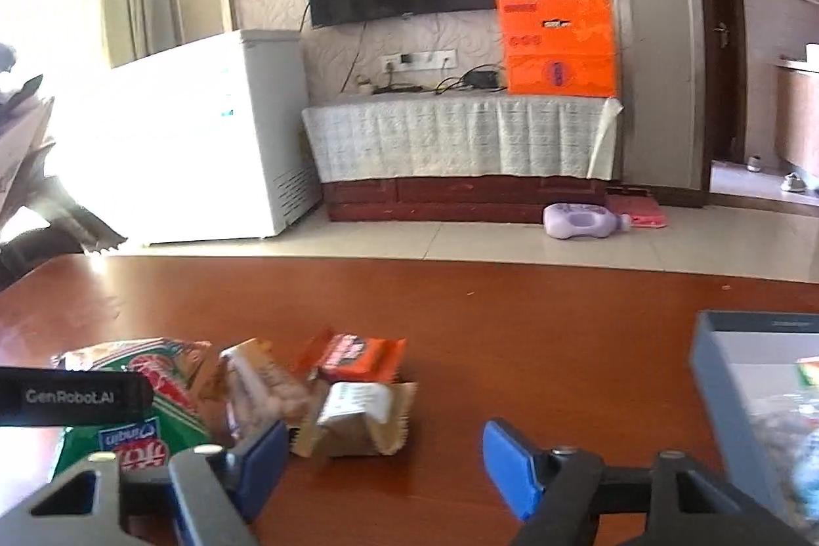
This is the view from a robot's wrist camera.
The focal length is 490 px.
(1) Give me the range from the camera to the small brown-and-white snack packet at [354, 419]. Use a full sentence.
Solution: The depth of the small brown-and-white snack packet at [354, 419] is 10.1 inches.
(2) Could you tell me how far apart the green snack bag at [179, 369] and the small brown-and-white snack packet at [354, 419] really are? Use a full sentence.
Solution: The estimated distance from the small brown-and-white snack packet at [354, 419] to the green snack bag at [179, 369] is 4.3 inches.
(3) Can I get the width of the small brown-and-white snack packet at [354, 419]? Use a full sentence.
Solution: The small brown-and-white snack packet at [354, 419] has a width of 1.6 inches.
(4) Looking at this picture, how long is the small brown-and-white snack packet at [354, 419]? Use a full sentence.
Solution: In real life, the small brown-and-white snack packet at [354, 419] is about 2.3 inches long.
